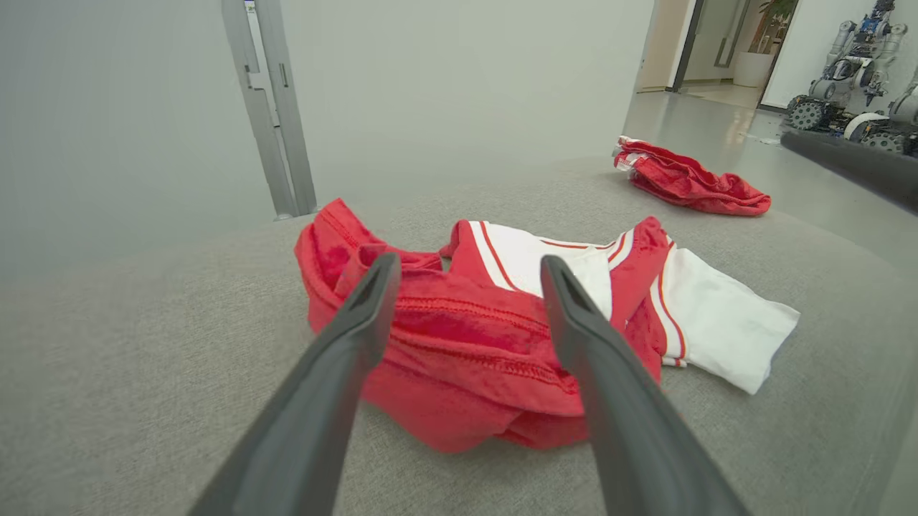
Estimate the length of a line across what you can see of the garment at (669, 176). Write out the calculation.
True span ≈ 20.1 cm
Edges: (616, 157), (766, 211)
Span in the image = √((766 − 616)² + (211 − 157)²) = 159 px
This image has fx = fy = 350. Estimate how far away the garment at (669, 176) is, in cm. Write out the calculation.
Distance from the camera = focal length × true span / span in the image = 350 × 20.1 / 159 = 44.2 cm
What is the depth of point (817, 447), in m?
0.203
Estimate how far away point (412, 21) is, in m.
0.644
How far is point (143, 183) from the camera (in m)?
0.533
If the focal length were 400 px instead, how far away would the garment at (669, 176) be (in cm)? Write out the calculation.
Distance from the camera = focal length × true span / span in the image = 400 × 20.1 / 159 = 50.6 cm
